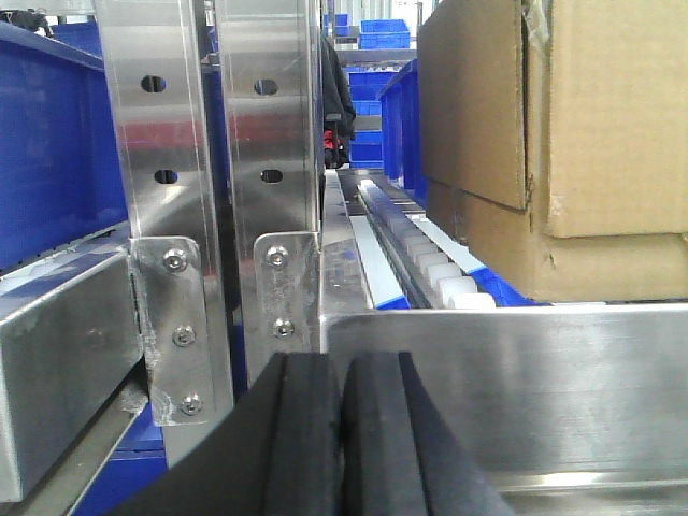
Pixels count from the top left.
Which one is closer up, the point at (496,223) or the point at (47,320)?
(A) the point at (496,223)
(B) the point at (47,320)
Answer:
B
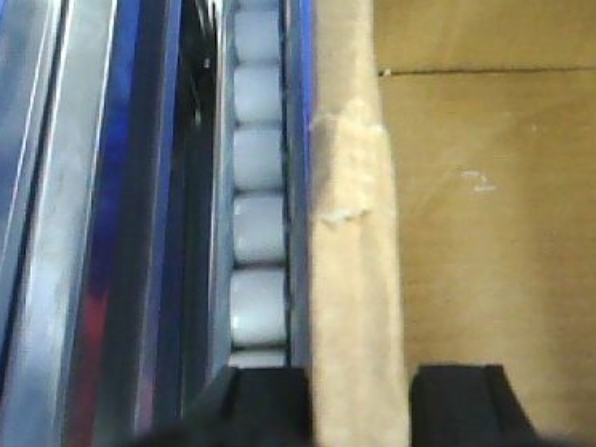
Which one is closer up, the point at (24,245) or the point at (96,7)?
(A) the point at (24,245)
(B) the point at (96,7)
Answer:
A
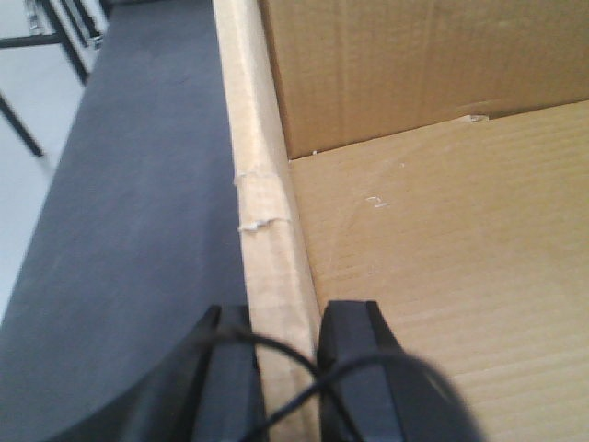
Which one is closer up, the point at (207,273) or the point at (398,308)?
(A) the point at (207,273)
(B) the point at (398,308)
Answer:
B
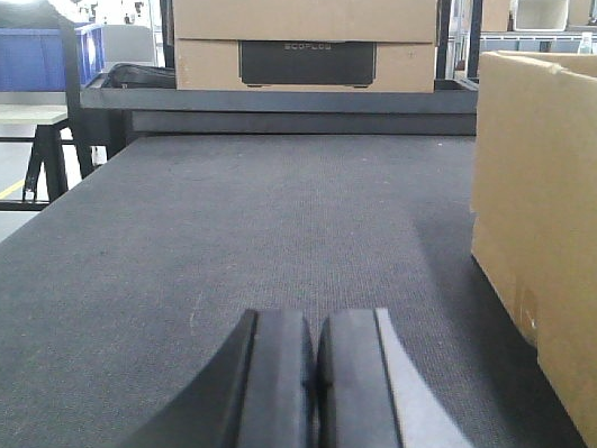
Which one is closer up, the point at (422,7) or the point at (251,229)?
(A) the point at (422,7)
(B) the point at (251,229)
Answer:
B
